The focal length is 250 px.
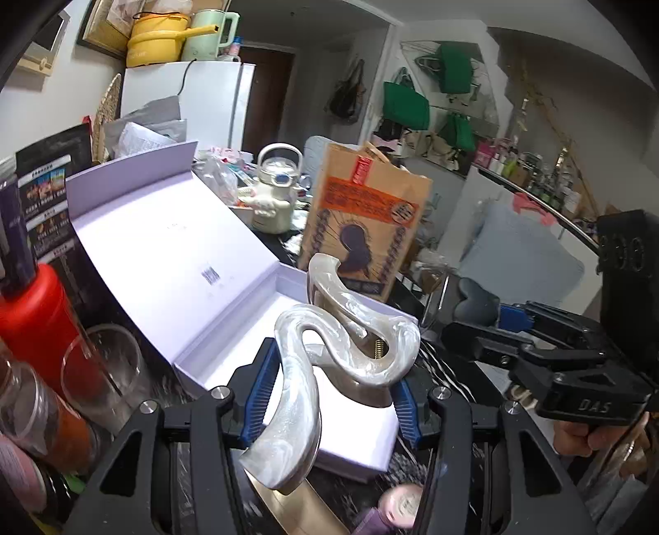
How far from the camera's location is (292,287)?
0.384 m

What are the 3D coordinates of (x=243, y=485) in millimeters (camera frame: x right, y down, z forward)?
(-81, 198, 170)

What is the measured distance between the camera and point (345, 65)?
1848mm

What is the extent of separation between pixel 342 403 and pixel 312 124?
9.781ft

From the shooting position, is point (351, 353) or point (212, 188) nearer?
point (351, 353)

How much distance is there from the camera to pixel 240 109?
76.2 cm

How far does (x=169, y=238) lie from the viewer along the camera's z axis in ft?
0.865

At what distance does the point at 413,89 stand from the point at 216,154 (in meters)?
1.767

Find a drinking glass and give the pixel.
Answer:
(99, 371)

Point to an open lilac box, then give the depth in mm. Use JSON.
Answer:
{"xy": [231, 329], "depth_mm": 295}

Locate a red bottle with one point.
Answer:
(33, 325)

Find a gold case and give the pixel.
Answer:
[284,510]

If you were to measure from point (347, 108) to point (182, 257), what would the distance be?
2.132m

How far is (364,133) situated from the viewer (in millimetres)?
1716

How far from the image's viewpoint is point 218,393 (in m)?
0.074

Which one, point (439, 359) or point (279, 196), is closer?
point (439, 359)

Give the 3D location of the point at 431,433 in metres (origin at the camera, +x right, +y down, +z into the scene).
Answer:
(0.031, 0.046, 0.060)

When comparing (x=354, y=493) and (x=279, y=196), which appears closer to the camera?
(x=354, y=493)

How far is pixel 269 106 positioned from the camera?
300.6cm

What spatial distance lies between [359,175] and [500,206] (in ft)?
2.378

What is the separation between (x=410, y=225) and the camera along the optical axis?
0.345m
